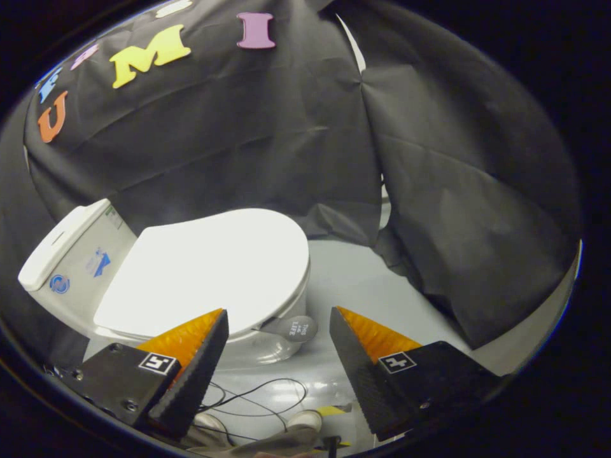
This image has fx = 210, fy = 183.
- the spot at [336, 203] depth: 41.4 in
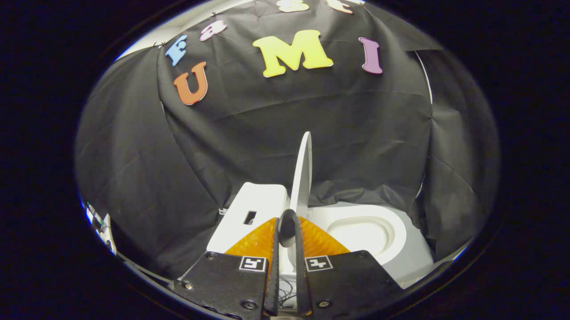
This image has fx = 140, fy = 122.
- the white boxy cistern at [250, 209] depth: 17.1 in
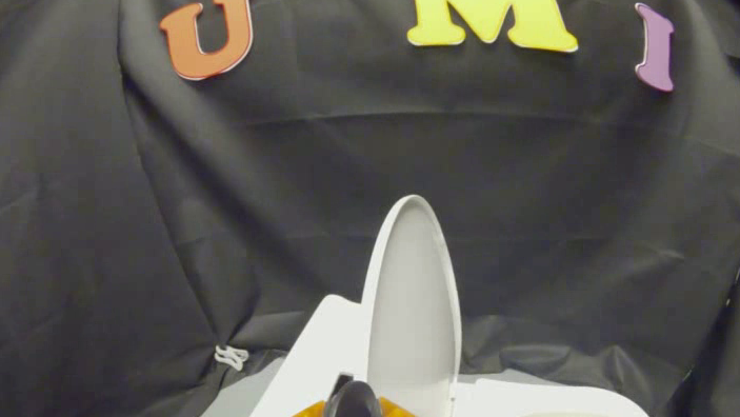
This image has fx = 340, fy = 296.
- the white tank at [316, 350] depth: 15.7 in
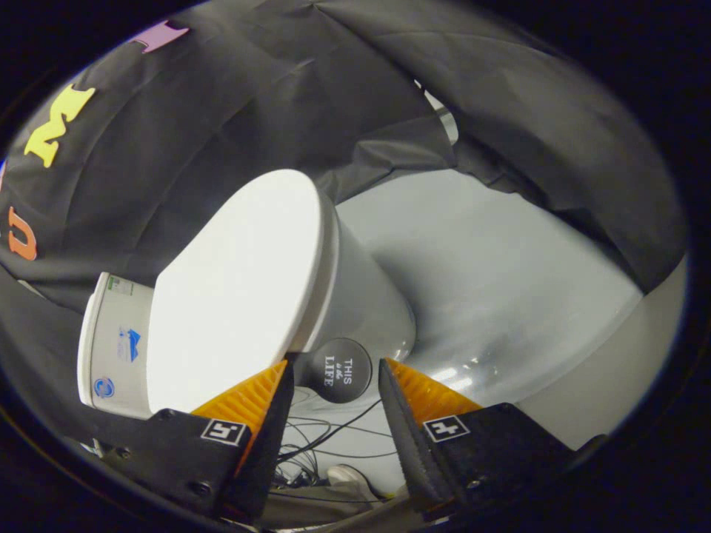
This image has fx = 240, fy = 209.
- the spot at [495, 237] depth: 21.6 in
